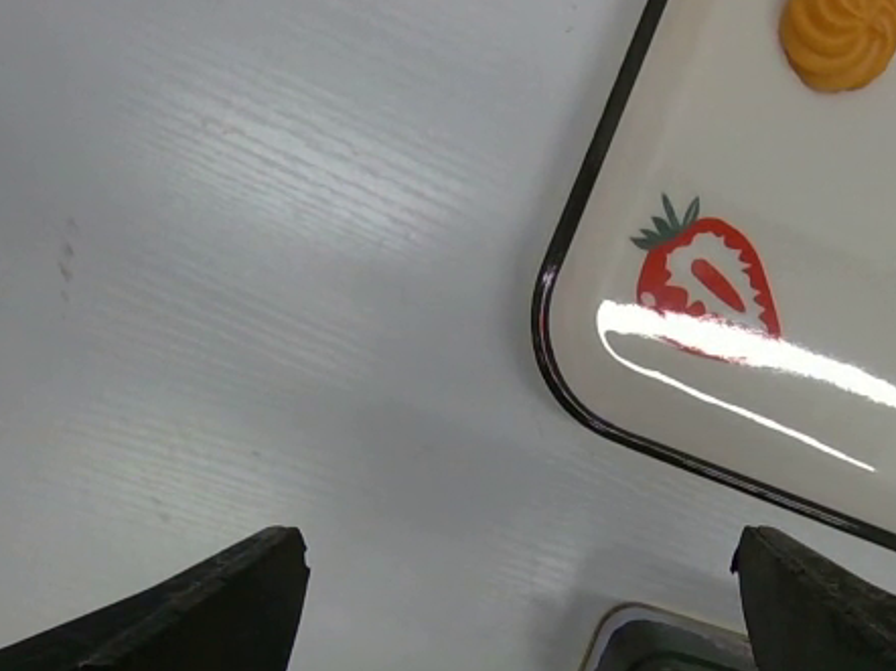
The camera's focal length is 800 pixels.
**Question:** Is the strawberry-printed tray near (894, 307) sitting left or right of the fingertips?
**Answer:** right

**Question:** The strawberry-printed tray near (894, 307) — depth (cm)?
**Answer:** 29.1

